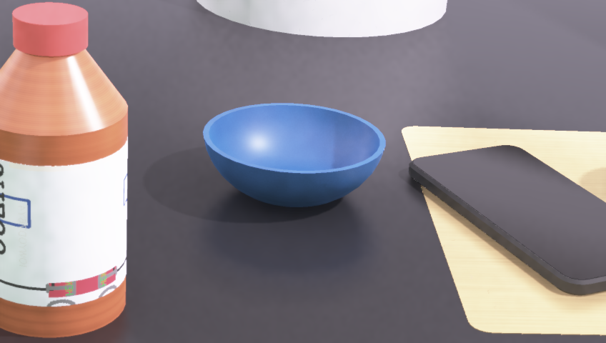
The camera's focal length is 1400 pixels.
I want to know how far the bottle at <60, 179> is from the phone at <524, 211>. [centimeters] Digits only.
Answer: 26.2
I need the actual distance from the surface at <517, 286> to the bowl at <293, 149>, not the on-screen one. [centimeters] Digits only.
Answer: 16.7
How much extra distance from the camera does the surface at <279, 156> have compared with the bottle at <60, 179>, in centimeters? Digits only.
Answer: 20.4
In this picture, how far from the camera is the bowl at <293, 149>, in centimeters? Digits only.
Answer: 76.9
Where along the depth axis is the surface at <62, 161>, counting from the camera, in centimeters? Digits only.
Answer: 55.9
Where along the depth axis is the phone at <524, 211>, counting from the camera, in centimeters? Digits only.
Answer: 71.6
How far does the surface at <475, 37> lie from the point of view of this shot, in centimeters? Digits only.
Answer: 100.5
